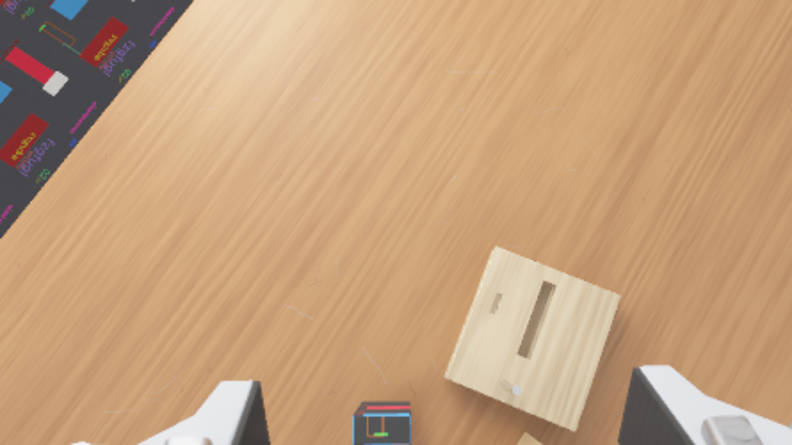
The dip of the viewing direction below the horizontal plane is 77 degrees.
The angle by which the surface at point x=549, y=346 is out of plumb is 90 degrees.
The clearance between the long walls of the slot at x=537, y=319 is 0.9 cm.
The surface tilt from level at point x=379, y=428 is 0 degrees.
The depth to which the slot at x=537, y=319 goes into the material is 1.0 cm.
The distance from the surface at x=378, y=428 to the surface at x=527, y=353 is 11.9 cm.
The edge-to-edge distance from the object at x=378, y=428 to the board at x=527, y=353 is 2.7 cm.
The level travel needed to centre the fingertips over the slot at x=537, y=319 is 8.3 cm.
